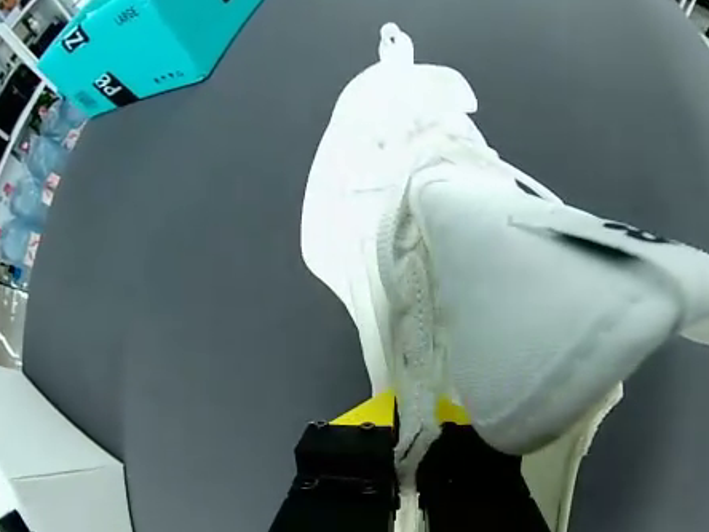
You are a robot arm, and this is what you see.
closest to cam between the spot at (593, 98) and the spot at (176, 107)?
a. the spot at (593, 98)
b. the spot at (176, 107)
a.

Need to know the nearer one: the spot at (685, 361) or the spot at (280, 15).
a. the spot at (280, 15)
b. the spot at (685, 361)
b.

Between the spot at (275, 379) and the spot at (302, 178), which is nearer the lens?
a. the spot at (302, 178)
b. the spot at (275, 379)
b.

